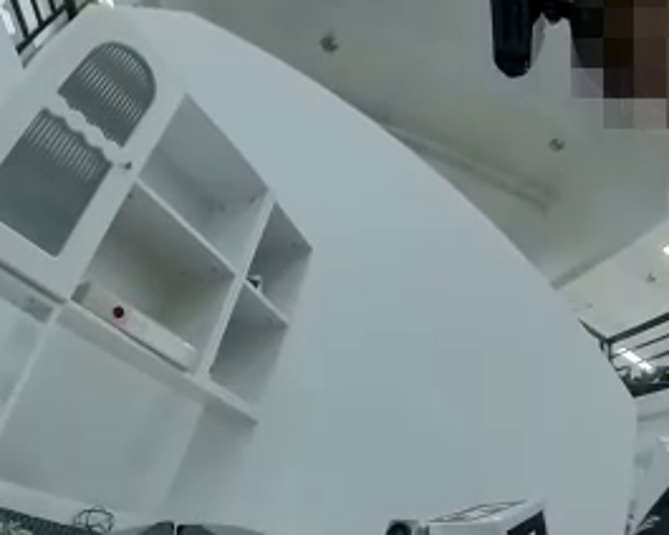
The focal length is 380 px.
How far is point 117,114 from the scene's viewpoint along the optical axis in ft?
2.345

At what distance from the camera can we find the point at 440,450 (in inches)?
50.20

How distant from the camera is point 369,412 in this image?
48.42 inches

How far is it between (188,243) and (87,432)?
0.784 meters

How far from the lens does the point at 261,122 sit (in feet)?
6.282

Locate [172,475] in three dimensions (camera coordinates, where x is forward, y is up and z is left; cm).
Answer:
(104.1, -67.9, 48.2)

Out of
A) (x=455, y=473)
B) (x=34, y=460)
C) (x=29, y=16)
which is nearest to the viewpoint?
(x=34, y=460)

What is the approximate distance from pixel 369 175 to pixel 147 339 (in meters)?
1.459

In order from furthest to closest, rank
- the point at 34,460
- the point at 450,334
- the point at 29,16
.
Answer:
the point at 29,16 → the point at 450,334 → the point at 34,460

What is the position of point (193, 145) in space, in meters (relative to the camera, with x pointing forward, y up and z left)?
(1.056, 0.367, 0.380)

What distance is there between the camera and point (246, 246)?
3.555ft

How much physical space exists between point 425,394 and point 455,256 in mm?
714

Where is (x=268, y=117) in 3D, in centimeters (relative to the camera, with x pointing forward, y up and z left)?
(196.1, 77.3, 29.3)

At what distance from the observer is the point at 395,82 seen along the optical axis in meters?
4.851

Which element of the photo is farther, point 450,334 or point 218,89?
point 218,89

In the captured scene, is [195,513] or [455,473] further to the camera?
[455,473]

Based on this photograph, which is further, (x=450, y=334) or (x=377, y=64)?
(x=377, y=64)

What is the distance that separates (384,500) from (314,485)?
23.9cm

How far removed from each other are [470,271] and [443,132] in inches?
157.46

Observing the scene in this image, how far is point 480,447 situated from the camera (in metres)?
1.365

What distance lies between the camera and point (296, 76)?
228.3 centimetres

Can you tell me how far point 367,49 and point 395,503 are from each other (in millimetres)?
4719

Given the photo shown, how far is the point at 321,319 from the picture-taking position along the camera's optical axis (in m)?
1.355
